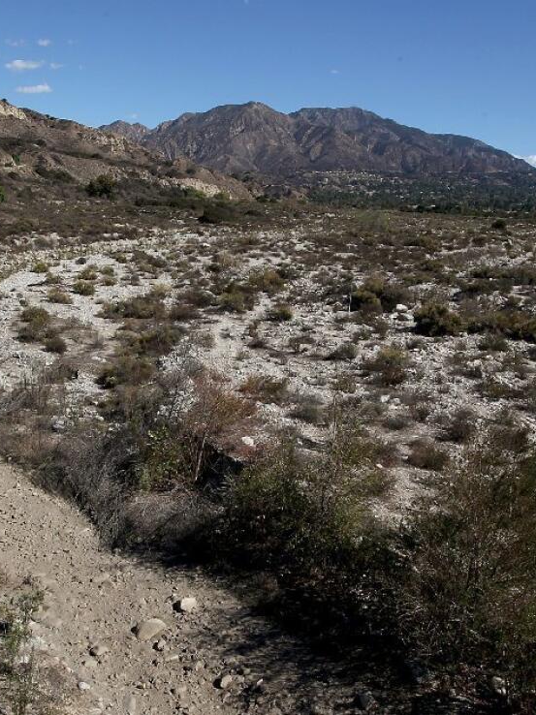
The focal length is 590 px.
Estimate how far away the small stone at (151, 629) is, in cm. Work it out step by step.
Opposite edges: (134, 635), (166, 624)
True size ≈ 35.5 cm
Size in pixels = √((166 - 134)² + (635 - 624)²) = 34 px
Distance = focal length · true size / size in pixels = 590 · 35.5 / 34 = 616.0 cm
